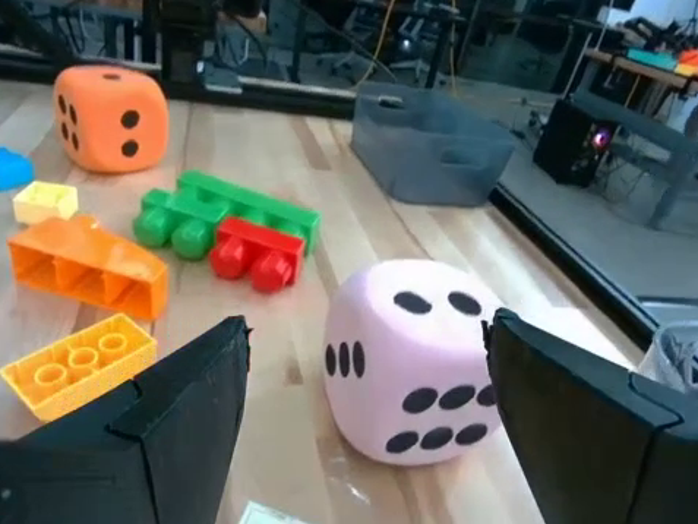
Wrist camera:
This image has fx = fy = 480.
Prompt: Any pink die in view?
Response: yes

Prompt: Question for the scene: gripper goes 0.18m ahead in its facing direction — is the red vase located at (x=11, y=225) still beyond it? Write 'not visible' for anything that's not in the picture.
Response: not visible

